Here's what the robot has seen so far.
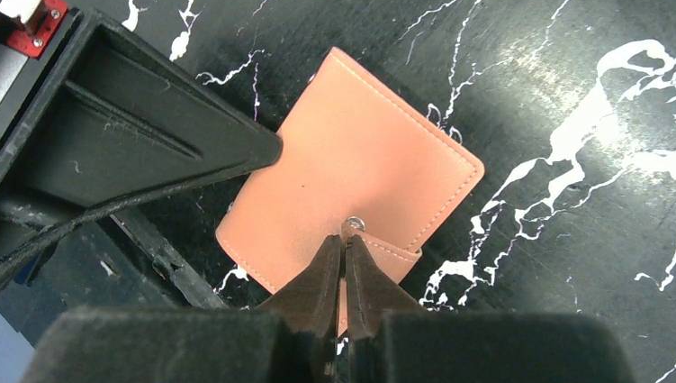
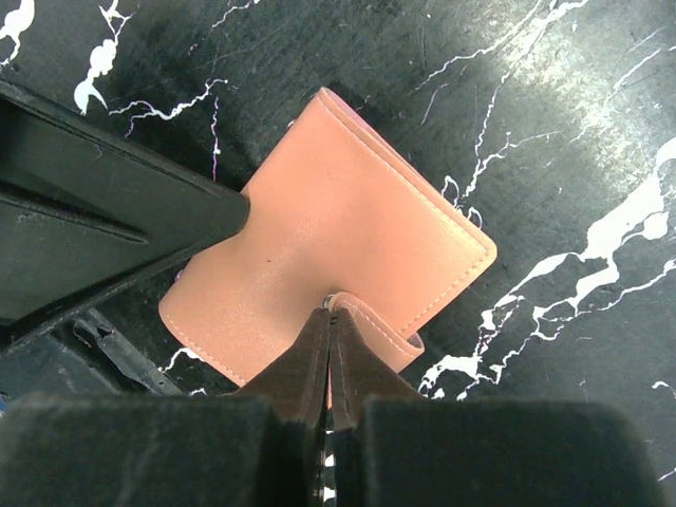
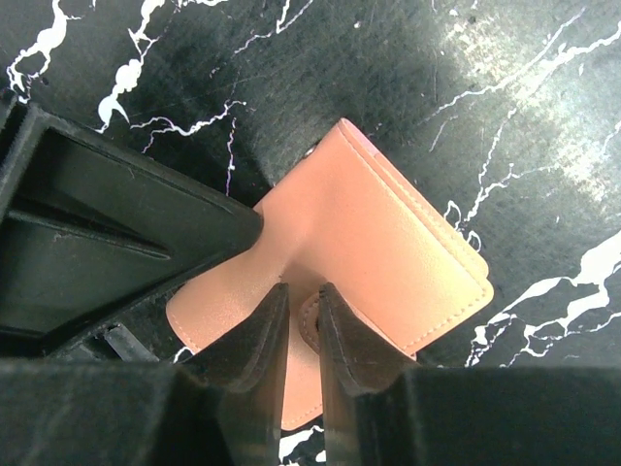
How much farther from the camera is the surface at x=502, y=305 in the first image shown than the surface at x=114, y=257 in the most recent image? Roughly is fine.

46 mm

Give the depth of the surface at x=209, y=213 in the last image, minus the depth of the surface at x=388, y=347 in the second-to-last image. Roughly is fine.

-23 mm

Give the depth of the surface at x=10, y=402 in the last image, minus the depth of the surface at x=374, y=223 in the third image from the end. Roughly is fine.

-127 mm

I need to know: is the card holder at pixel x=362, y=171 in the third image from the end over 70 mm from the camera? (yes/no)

Yes

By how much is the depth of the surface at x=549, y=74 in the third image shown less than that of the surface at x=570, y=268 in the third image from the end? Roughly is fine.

24 mm

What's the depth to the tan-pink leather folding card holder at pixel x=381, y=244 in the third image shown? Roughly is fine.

Approximately 138 mm

